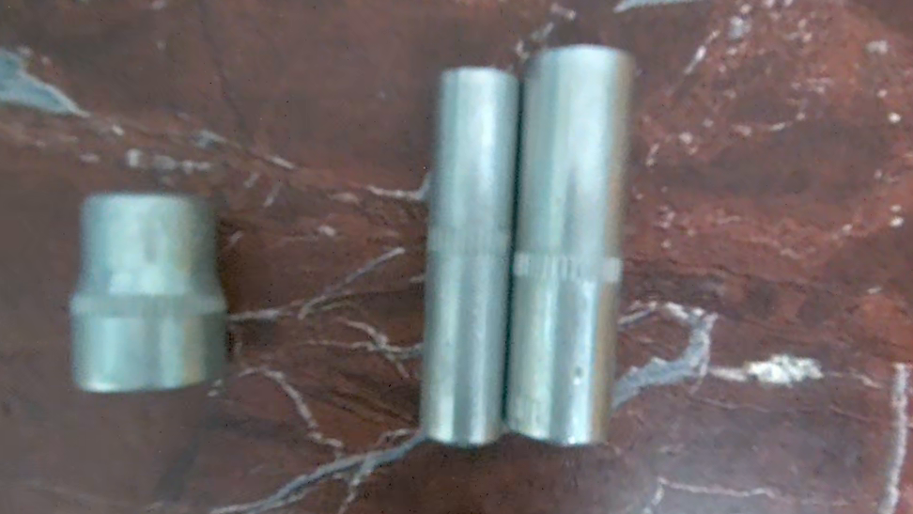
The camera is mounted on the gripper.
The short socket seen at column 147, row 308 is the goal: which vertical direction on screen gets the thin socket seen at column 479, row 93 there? Down.
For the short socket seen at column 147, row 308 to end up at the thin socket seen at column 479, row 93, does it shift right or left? Right.
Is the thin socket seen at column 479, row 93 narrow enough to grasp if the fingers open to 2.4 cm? Yes.
